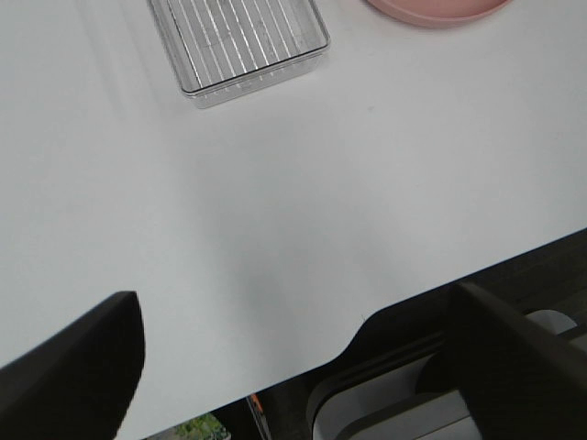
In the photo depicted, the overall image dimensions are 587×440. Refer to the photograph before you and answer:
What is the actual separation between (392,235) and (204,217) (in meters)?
0.169

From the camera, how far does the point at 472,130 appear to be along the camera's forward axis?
0.432 meters

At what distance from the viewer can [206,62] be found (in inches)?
16.74

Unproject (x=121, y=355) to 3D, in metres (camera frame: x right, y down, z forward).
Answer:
(-0.039, 0.036, 0.105)

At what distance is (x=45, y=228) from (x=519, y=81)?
0.457 metres

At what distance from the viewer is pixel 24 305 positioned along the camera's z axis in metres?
0.381

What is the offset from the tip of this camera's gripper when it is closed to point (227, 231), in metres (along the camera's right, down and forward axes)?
(-0.057, -0.004, 0.281)

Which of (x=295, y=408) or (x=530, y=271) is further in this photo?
(x=530, y=271)

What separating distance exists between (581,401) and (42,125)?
441 millimetres

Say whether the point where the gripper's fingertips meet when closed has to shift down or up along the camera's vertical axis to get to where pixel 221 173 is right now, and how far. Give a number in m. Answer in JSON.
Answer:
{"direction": "up", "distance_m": 0.056}

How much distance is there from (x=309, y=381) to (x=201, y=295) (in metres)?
0.787

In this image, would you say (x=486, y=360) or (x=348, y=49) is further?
(x=348, y=49)

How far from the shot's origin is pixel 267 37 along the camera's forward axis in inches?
17.04

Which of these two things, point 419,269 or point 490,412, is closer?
point 490,412

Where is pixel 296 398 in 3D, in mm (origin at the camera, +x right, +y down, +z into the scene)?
(11, 469, 1077)

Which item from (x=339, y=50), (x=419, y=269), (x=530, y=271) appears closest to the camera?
(x=419, y=269)

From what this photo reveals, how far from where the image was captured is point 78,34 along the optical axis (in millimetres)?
422

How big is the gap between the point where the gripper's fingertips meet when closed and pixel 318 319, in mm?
282

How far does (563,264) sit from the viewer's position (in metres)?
1.279

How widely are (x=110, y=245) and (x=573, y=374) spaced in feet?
1.238

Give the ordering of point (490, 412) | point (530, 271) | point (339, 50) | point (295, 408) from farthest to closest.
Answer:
point (530, 271), point (295, 408), point (339, 50), point (490, 412)

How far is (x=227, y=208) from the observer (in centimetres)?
40.5

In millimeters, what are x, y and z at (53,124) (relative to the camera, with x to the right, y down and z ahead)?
(-213, -68, 408)

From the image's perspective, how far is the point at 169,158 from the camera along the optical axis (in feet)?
1.343

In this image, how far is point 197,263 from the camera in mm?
395

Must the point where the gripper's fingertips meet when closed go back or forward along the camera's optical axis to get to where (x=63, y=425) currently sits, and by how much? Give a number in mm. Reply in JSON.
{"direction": "back", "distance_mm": 40}
